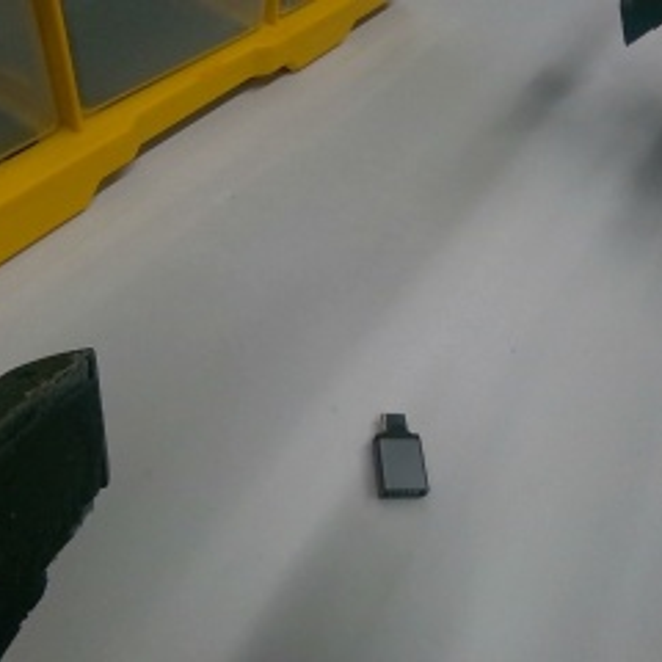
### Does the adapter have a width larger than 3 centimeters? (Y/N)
N

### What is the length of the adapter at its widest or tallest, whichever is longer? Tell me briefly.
Around 2.6 centimeters, longest side.

